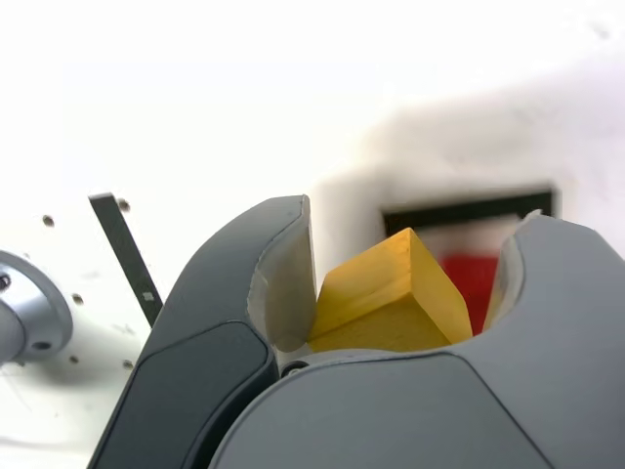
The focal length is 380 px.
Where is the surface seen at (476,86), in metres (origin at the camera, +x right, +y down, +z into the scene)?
(0.085, -0.076, 0.193)

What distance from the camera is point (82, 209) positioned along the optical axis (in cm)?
26.0

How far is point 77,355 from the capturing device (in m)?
0.324

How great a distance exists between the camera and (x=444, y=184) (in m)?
0.216

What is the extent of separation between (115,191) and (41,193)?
5.7 cm

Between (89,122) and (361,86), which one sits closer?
(361,86)

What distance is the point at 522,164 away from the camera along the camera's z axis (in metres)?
0.205

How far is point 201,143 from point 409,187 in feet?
0.412

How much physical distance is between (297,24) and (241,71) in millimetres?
38

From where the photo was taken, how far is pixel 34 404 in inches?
14.31

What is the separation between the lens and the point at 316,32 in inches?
7.61

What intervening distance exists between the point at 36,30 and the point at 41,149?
71 mm

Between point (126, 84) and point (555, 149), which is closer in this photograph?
point (555, 149)

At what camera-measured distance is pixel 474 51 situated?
0.610 ft

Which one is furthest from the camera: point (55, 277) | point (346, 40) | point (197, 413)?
point (55, 277)

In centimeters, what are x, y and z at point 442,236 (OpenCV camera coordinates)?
(8.0, 0.1, 23.0)

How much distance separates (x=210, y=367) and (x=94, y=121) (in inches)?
8.72

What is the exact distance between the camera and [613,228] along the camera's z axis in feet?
0.696

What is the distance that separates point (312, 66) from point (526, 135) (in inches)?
4.67

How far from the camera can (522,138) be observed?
0.655 feet

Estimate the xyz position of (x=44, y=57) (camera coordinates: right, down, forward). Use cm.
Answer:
(-15.5, -10.4, 22.0)

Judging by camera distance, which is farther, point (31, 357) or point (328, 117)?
point (31, 357)

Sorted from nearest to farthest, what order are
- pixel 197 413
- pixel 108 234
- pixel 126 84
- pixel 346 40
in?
pixel 197 413, pixel 346 40, pixel 126 84, pixel 108 234
